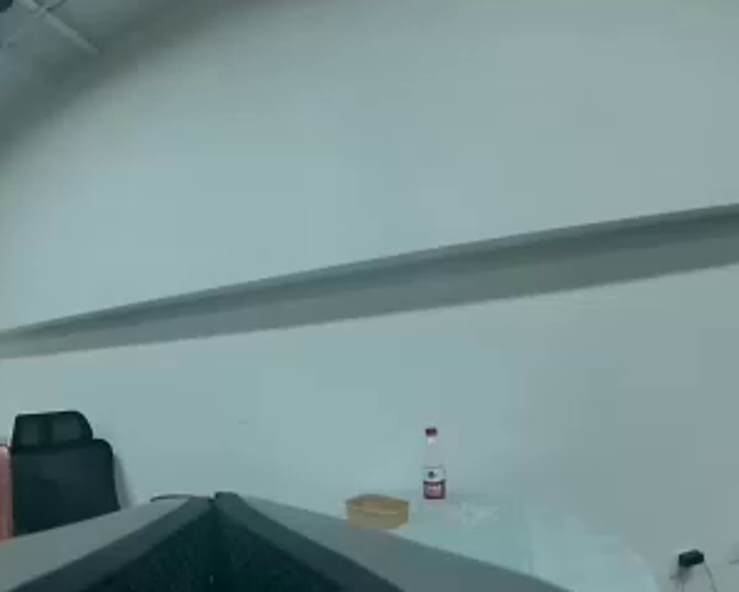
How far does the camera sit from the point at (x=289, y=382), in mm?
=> 1422 millimetres
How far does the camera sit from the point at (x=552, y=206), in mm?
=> 1259 millimetres
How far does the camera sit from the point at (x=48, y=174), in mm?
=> 1632 millimetres
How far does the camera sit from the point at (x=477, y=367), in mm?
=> 1349 millimetres
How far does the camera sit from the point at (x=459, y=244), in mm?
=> 1281 millimetres
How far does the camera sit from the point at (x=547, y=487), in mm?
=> 1237 millimetres
